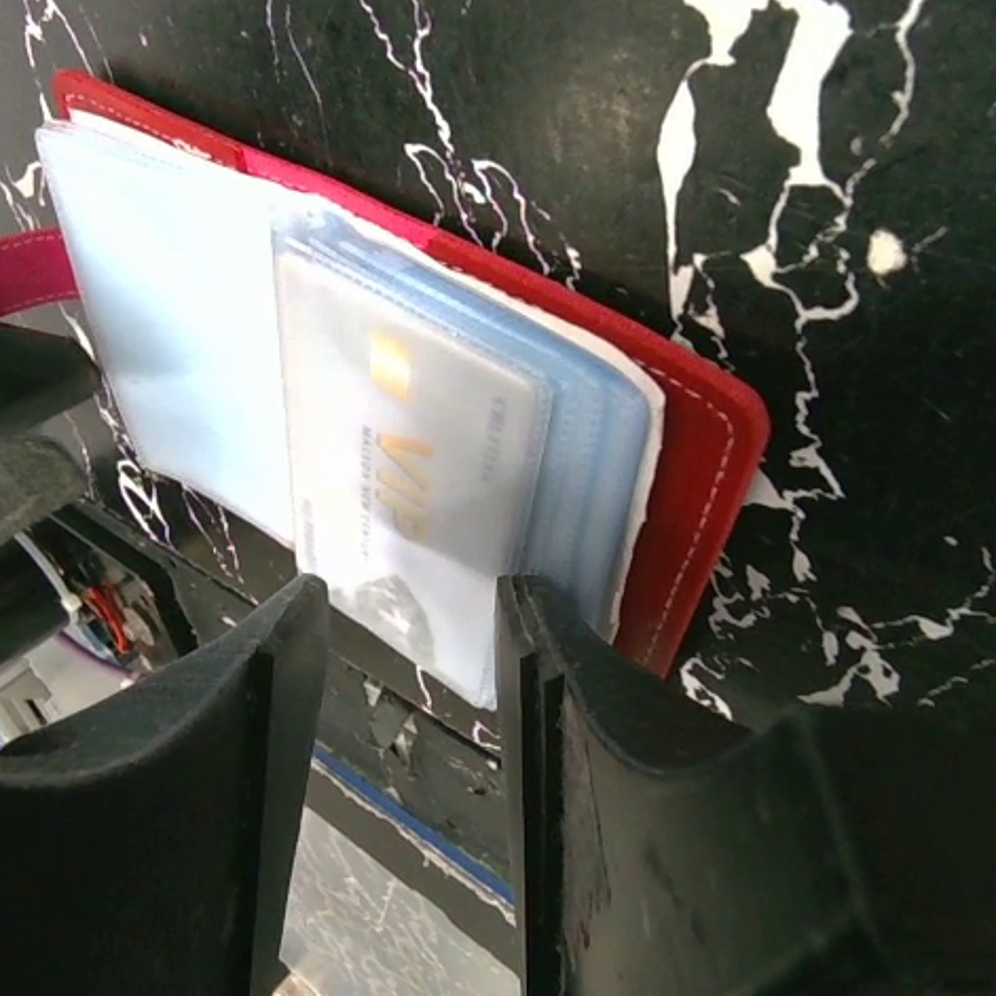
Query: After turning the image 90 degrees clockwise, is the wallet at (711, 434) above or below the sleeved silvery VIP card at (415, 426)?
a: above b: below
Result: b
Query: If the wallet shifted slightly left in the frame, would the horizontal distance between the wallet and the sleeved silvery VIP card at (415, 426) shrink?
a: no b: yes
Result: b
